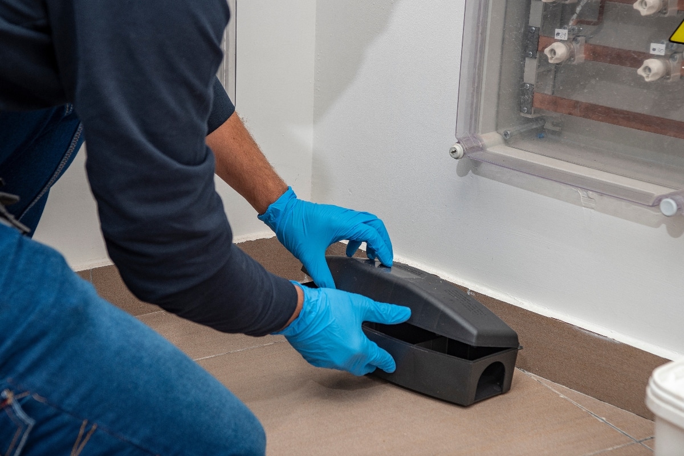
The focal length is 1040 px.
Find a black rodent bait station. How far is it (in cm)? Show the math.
Pixel: (433, 332)
Endpoints: (328, 256), (509, 389)
Span in the image = √((509 - 328)² + (389 - 256)²) = 225 px
Actual span ≈ 27.3 cm
Distance from the camera = focal length · actual span / span in the image = 1040 · 27.3 / 225 = 126.2 cm
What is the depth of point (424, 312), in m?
1.251
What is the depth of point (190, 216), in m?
0.926
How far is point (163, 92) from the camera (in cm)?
88.7
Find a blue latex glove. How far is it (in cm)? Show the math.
Pixel: (324, 232)
Endpoints: (259, 217), (391, 249)
Span in the image = √((391 - 259)² + (249 - 217)²) = 136 px
Actual span ≈ 16.9 cm
Distance from the camera = focal length · actual span / span in the image = 1040 · 16.9 / 136 = 129.2 cm
